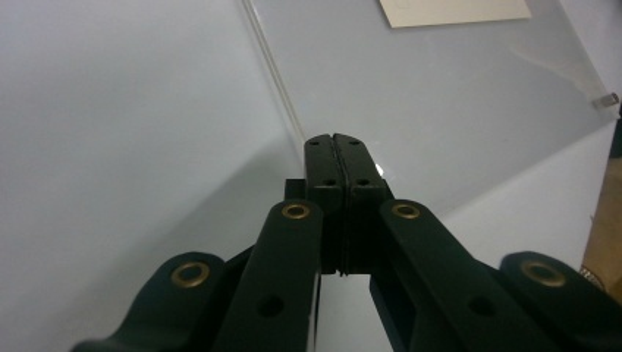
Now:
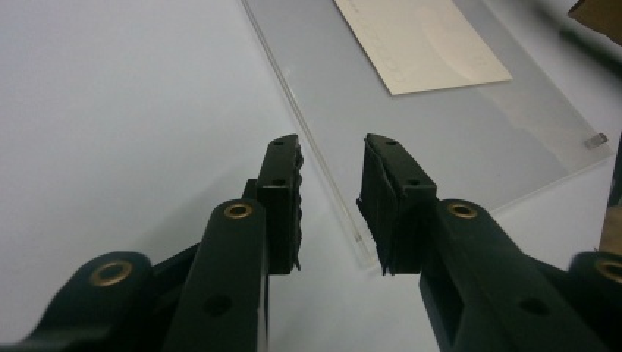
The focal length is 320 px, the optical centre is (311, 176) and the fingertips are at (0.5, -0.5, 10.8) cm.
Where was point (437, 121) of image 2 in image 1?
[444, 67]
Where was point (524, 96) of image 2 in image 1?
[540, 38]
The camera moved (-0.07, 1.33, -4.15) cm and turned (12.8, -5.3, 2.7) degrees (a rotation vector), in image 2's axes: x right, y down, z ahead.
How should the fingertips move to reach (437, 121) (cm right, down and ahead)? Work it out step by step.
Match in image 1: (444, 67)
Lens distortion: small
Corrected for the turn = (444, 67) rotated by (-12.8, 5.3, -2.7) degrees = (469, 133)
Shift in x = 469 - 437 = 32 px
Pixels from centre = 469 - 311 = 158 px
Depth = (focal length * move right - pixels from centre * move ahead) / shift = (320 * (-0.07) - 158 * (-4.15)) / 32 = (-22.4 - (-655.7)) / 32 = 633.3 / 32 = 19.8 cm
Right of the camera = (x - centre x) * depth / focal length = (437 - 311) * 19.8 / 320 = 7.8 cm
Down from the camera = (y - centre y) * depth / focal length = (121 - 176) * 19.8 / 320 = -3.4 cm
Offset = (right, down, depth) - fingertips = (7.8, -3.4, 19.8) - (0.5, -0.5, 10.8) = (7.3, -2.9, 9.0) cm
Would the fingertips close on that exact spot? no
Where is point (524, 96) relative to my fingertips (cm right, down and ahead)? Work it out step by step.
Match in image 1: (540, 38)
Lens distortion: small
Corrected for the turn = (540, 38) rotated by (-12.8, 5.3, -2.7) degrees = (563, 99)
Shift in x = 563 - 524 = 39 px
Pixels from centre = 563 - 311 = 252 px
Depth = (focal length * move right - pixels from centre * move ahead) / shift = (320 * (-0.07) - 252 * (-4.15)) / 39 = (-22.4 - (-1045.8)) / 39 = 1023.4 / 39 = 26.2 cm
Right of the camera ≈ 17.7 cm
Down from the camera ≈ -6.6 cm
Offset = (right, down, depth) - fingertips = (17.7, -6.6, 26.2) - (0.5, -0.5, 10.8) = (17.2, -6.1, 15.4) cm
Would the fingertips close on that exact spot? no
